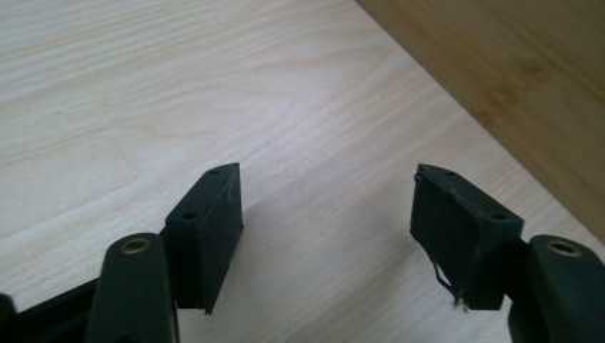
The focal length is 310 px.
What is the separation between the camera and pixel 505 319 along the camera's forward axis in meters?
0.096

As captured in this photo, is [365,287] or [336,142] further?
[336,142]

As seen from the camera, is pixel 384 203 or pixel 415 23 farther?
pixel 415 23

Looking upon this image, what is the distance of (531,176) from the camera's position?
0.407 ft

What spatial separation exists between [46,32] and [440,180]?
18.3 cm

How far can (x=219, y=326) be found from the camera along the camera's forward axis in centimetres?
9.4

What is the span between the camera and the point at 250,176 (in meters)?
0.117

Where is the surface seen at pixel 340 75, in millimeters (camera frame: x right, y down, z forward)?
(17, -45, 144)

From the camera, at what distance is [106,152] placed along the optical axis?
0.118 meters

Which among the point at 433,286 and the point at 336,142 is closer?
the point at 433,286

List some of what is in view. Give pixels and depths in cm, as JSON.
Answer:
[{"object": "tea box", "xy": [514, 79], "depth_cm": 11.4}]

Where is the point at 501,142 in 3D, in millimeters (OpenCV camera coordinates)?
(83, -12, 129)

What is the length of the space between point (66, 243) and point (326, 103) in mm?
109

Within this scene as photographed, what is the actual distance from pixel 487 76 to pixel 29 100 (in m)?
0.186

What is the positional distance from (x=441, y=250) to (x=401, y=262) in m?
0.027

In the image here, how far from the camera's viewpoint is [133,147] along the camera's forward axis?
12.0 centimetres

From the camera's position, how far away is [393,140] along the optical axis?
0.128 metres

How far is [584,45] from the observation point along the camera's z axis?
3.62 inches
